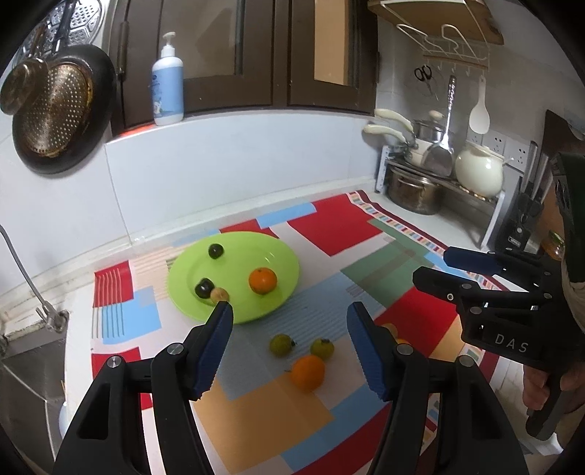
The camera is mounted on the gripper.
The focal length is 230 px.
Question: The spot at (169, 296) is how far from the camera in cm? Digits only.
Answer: 29.6

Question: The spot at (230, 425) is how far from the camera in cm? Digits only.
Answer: 17.4

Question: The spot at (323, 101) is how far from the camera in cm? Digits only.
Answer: 51.4

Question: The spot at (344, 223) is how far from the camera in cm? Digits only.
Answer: 52.0

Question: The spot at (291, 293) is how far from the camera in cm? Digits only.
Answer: 33.9

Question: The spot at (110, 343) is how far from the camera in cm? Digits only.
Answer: 22.6

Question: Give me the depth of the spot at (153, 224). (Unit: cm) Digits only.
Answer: 38.3

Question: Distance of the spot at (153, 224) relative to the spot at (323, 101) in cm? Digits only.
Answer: 52.2

